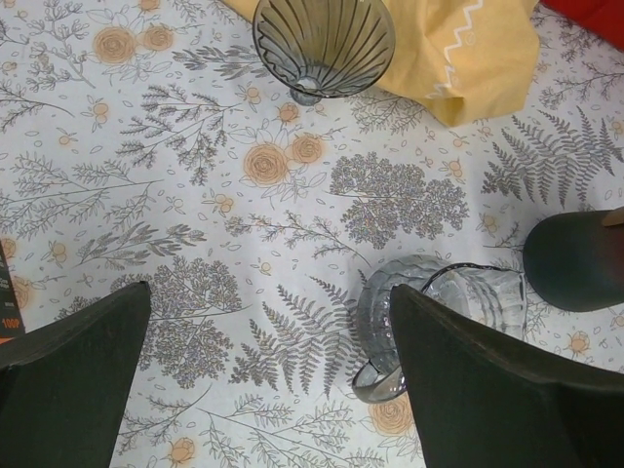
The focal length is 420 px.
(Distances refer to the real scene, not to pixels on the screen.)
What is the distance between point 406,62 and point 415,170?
96 mm

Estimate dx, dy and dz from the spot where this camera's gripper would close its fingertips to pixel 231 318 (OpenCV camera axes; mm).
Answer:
(-53, 50, 197)

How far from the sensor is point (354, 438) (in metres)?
0.34

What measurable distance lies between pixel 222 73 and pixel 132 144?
0.354ft

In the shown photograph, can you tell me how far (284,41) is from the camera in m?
0.35

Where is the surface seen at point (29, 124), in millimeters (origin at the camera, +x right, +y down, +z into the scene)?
(-250, -97, 349)

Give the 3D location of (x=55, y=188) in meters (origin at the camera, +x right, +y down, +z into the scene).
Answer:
(-0.221, -0.039, 0.342)

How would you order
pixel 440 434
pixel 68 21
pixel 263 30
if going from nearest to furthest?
pixel 440 434 < pixel 263 30 < pixel 68 21

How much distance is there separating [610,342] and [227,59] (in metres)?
0.44

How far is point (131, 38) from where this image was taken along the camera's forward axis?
38.0 centimetres

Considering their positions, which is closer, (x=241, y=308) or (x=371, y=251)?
(x=241, y=308)

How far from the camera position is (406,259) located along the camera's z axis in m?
0.35

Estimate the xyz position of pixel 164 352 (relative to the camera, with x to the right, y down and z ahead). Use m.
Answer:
(-0.121, 0.097, 0.331)

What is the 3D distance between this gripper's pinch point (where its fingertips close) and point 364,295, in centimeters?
20.6

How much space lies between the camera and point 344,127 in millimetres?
398

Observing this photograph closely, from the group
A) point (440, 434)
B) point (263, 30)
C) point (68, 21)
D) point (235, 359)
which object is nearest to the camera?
point (440, 434)

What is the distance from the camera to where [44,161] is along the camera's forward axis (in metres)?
0.34

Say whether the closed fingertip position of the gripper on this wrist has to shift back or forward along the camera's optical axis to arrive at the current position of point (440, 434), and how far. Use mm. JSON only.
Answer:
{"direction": "back", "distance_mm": 40}

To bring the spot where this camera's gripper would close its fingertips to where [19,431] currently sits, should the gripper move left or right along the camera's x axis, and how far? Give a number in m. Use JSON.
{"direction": "left", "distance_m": 0.037}

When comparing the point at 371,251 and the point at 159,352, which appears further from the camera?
the point at 371,251

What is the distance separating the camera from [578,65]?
45.4 centimetres

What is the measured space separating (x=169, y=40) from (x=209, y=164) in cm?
13.0

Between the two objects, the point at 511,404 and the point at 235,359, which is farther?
the point at 235,359

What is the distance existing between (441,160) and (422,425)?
1.063ft

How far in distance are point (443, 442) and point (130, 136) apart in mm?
350

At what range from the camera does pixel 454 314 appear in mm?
115

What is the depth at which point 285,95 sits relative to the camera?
0.39 meters
